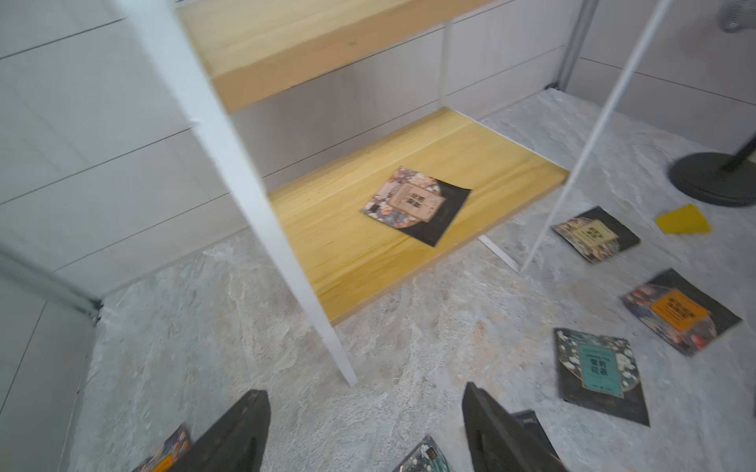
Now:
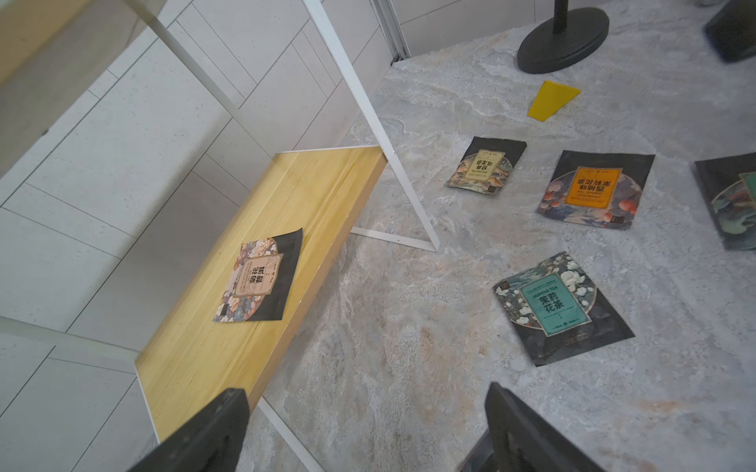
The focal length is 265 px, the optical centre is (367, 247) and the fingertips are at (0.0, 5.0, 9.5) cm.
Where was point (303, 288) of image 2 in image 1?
[460, 236]
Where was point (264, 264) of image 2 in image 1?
[424, 196]
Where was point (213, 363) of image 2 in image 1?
[355, 241]
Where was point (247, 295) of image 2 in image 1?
[402, 210]
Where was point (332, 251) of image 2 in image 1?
[491, 225]
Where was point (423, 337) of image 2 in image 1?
[477, 327]
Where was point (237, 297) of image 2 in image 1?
[390, 206]
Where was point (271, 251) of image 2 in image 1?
[434, 190]
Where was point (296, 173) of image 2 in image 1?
[467, 138]
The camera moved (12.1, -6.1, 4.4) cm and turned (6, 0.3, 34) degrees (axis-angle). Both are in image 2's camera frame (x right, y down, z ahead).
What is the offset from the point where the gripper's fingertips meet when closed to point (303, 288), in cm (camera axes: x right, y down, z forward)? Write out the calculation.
Same point in image 1: (460, 236)
Lens distortion: small
Without the rotation = (460, 236) rotated by (-6, -0.3, -34) degrees = (444, 213)
Disparity in x = 444 − 303 = 141 px
Pixels from centre = 444 − 367 = 77 px
Depth = (focal length × move right − pixels from centre × move ahead) ÷ disparity = (265 × 12.1 − 77 × 4.4) ÷ 141 = (3206.5 − 338.8) ÷ 141 = 2867.7 ÷ 141 = 20.3 cm
Right of the camera ≈ -4.9 cm
Down from the camera ≈ 3.0 cm
From the fingertips = (right, down, depth) − fingertips = (-4.9, 3.0, 20.3) − (0.0, 5.0, 9.5) = (-4.9, -2.0, 10.8) cm
Between the fingers? no
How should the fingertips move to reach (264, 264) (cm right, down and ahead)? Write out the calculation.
Same point in image 1: (424, 196)
Lens distortion: small
Without the rotation = (424, 196) rotated by (-6, -0.3, -34) degrees = (392, 201)
Disparity in x = 392 − 264 = 128 px
Pixels from centre = 392 − 367 = 25 px
Depth = (focal length × move right − pixels from centre × move ahead) ÷ disparity = (265 × 12.1 − 25 × 4.4) ÷ 128 = (3206.5 − 110) ÷ 128 = 3096.5 ÷ 128 = 24.2 cm
Right of the camera = (x − centre x) × depth ÷ focal length = (264 − 367) × 24.2 ÷ 265 = -9.4 cm
Down from the camera = (y − centre y) × depth ÷ focal length = (264 − 247) × 24.2 ÷ 265 = 1.6 cm
From the fingertips = (right, down, depth) − fingertips = (-9.4, 1.6, 24.2) − (0.0, 5.0, 9.5) = (-9.4, -3.4, 14.7) cm
Between the fingers? no
